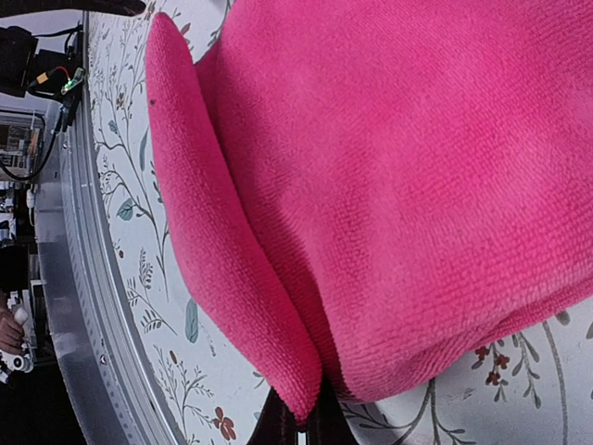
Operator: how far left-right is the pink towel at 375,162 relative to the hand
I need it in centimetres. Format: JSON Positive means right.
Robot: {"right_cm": 1.6}
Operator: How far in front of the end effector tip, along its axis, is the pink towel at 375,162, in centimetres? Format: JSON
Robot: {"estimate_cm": 0.6}
